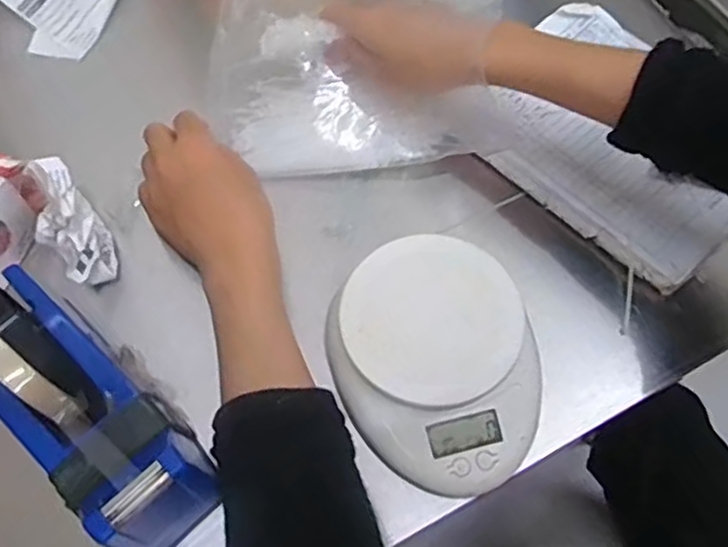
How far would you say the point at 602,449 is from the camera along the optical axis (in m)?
0.74

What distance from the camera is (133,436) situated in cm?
34.2

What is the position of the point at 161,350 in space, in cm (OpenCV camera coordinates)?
(-20.3, 7.8, 68.4)

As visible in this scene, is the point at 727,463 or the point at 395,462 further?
the point at 727,463

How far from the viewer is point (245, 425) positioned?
366mm

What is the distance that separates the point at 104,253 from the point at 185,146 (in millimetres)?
87

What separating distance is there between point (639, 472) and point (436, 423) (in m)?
0.43

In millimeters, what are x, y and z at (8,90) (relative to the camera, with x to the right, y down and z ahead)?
(-320, -165, 613)

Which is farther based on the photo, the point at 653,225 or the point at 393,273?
the point at 653,225

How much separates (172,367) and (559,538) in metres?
0.76

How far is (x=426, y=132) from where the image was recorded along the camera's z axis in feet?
1.57

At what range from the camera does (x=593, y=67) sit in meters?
0.40

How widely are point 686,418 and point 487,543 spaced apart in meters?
0.49

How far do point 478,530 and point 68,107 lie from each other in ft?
2.93

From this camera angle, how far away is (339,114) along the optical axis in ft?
1.50

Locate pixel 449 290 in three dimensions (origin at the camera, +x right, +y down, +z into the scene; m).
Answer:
(0.051, 0.010, 0.405)

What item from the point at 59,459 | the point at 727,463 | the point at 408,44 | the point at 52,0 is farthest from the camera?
the point at 727,463

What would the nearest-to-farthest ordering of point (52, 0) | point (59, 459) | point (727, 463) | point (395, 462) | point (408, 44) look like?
point (59, 459) < point (395, 462) < point (408, 44) < point (52, 0) < point (727, 463)

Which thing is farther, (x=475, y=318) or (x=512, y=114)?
(x=512, y=114)

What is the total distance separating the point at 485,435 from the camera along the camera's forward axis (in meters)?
0.38

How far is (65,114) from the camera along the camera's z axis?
63.7 centimetres

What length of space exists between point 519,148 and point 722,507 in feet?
1.46

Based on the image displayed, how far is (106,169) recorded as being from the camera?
659 millimetres
